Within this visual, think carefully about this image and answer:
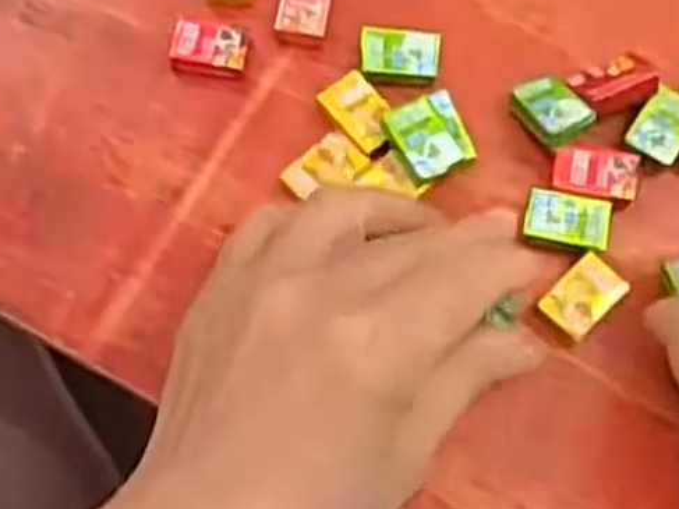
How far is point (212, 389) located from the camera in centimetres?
26.1

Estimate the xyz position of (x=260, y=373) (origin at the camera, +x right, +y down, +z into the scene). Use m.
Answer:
(-0.019, 0.029, 0.256)

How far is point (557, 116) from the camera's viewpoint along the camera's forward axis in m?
0.33

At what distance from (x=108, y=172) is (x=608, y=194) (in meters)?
0.16

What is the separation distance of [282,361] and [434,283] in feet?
0.16

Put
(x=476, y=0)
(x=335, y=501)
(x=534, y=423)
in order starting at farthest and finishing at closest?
(x=476, y=0)
(x=534, y=423)
(x=335, y=501)

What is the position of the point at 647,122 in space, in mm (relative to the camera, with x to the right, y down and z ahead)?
(98, -42, 340)

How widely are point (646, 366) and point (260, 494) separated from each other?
0.13 m

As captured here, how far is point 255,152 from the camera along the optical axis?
1.121 ft

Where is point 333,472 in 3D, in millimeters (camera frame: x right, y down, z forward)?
(-1, 53, 259)

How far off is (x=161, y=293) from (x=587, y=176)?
0.454ft

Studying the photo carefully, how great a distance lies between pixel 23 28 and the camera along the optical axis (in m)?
0.35

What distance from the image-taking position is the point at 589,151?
0.34m

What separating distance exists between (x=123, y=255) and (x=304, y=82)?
0.08m

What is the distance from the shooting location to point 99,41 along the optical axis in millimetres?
351

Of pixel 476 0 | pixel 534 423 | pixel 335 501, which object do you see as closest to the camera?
pixel 335 501

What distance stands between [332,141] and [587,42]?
94 mm

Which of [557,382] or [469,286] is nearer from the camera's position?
[469,286]

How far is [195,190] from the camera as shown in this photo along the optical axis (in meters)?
0.34

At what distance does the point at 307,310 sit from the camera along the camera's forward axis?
0.846 ft

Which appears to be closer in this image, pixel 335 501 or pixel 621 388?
pixel 335 501

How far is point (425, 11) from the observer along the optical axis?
0.35 metres
